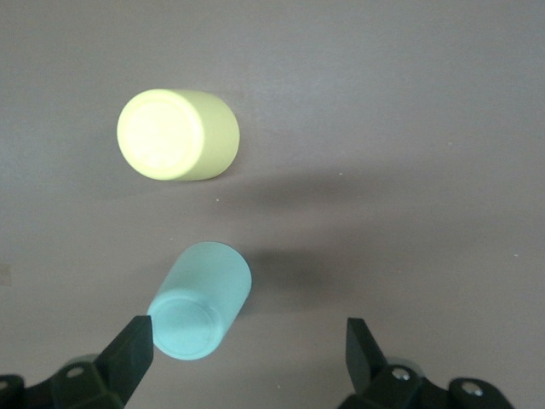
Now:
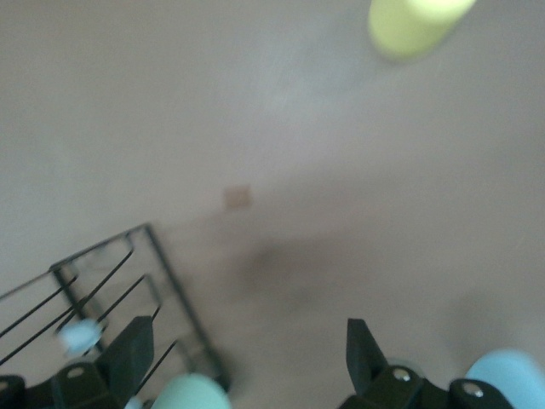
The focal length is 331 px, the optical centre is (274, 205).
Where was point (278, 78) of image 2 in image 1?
[53, 164]
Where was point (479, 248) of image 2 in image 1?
[238, 383]
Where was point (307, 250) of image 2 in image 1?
[64, 343]
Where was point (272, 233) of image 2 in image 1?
[29, 318]
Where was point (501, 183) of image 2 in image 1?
[267, 328]
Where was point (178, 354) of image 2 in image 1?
out of view
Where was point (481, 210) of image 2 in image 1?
[244, 348]
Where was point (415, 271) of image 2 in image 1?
[171, 389]
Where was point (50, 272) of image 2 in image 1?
out of view
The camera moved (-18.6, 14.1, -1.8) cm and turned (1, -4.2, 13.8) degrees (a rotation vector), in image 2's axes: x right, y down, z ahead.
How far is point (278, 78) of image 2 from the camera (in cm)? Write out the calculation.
In image 1: (53, 164)
Lens distortion: small
Corrected for the turn = (53, 164) rotated by (-1, 4.2, -13.8) degrees = (84, 220)
Parallax in x = 84 - 278 = -194 px
Pixels from centre = 84 - 274 = -190 px
Depth = (focal length * move right - pixels from centre * move ahead) / parallax = (331 * (-18.6) - (-190) * (-1.8)) / (-194) = (-6156.6 - 342) / (-194) = -6498.6 / (-194) = 33.5 cm
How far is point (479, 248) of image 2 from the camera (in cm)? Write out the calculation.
In image 1: (238, 383)
Lens distortion: small
Corrected for the turn = (238, 383) rotated by (-1, 4.2, -13.8) degrees = (306, 391)
Parallax in x = 306 - 479 = -173 px
Pixels from centre = 306 - 274 = 32 px
Depth = (focal length * move right - pixels from centre * move ahead) / parallax = (331 * (-18.6) - 32 * (-1.8)) / (-173) = (-6156.6 - (-57.6)) / (-173) = -6099 / (-173) = 35.3 cm
